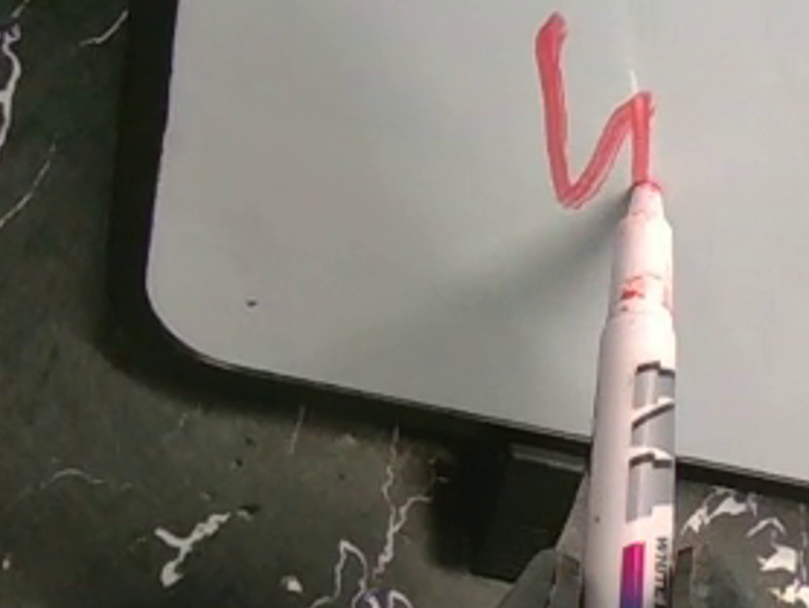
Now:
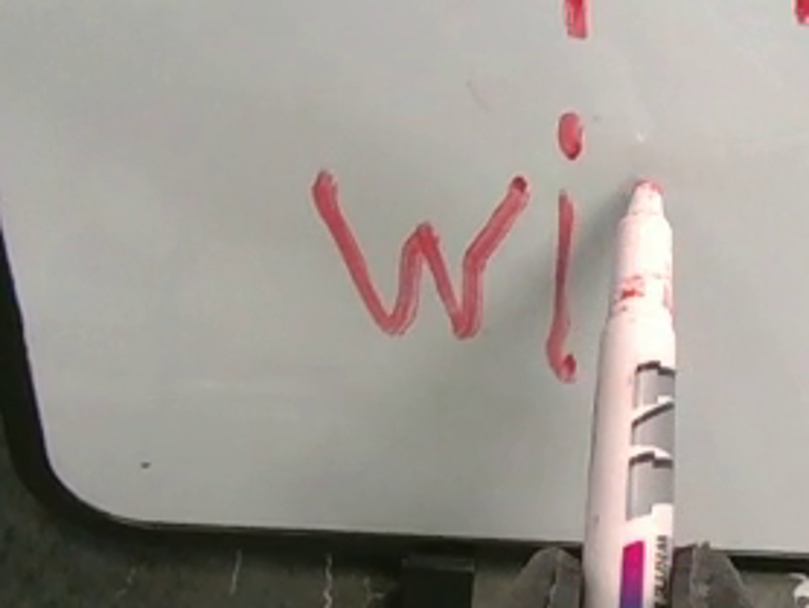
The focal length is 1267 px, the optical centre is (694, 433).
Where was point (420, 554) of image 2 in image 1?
[520, 443]
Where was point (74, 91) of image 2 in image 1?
out of view
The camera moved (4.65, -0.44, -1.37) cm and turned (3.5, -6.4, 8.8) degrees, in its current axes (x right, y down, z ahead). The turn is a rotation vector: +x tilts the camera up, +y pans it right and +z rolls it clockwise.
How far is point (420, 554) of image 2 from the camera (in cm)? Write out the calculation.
Match in image 1: (520, 443)
Lens distortion: small
Without the rotation = (520, 443) rotated by (-3.5, 6.4, -8.8) degrees = (671, 535)
Shift in x = 671 - 420 = 251 px
Pixels from centre = 671 - 694 = -23 px
Depth = (focal length · move right - pixels from centre · move ahead) / shift = (1267 · 4.65 - (-23) · (-1.37)) / 251 = (5891.55 - 31.51) / 251 = 5860.04 / 251 = 23.3 cm
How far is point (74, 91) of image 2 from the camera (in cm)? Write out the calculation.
Match in image 1: out of view, so can't triangulate
Estimated depth ≈ 16.8 cm
